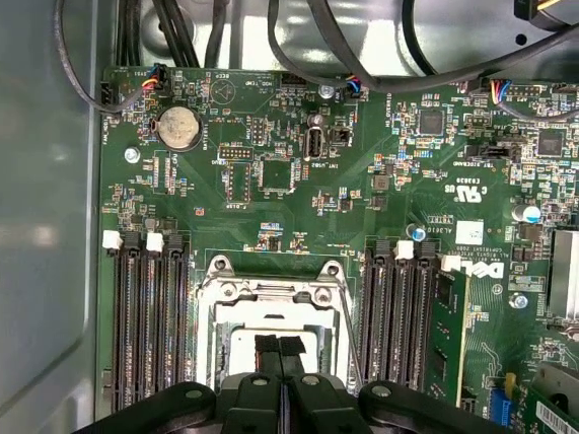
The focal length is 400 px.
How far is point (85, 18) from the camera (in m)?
0.183
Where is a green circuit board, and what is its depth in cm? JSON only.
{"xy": [265, 181], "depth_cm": 19.9}
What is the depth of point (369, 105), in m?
0.196
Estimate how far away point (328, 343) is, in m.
0.199
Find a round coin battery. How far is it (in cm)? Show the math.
Pixel: (178, 129)
Edges: (163, 110), (195, 145)
Apparent size = sqrt((195 - 163)^2 + (145 - 110)^2) = 47 px
Real size: about 2.3 cm
Depth = focal length * real size / apparent size = 400 * 2.3 / 47 = 19.6 cm
